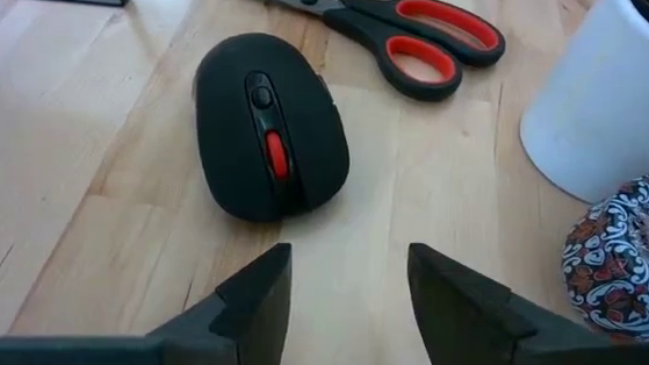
Quick one: the spot at pixel <415, 23> or the black mouse at pixel <269, 127>, which is farther out from the camera?
=> The spot at pixel <415, 23> is farther.
Which one is closer to the lens, the spot at pixel <326, 243> or the spot at pixel <218, 300>, in this image?
=> The spot at pixel <218, 300> is closer to the camera.
The spot at pixel <327, 346> is it farther from camera than the spot at pixel <607, 194>? True or false?
=> false
Camera-to-spot at pixel <481, 18> range? No need to be exact.
=> About 24 cm.
